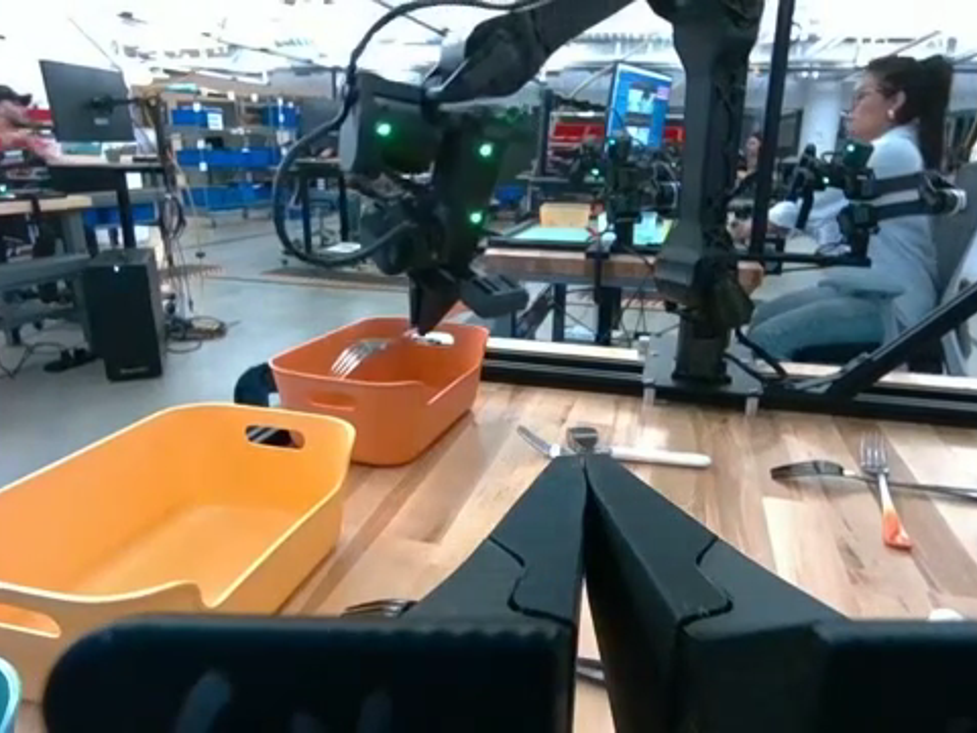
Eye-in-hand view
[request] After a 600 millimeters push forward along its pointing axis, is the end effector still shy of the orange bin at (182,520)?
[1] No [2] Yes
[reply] 1
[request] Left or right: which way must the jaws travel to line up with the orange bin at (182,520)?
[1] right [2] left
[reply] 2
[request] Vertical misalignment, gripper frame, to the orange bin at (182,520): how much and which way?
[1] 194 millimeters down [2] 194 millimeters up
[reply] 1
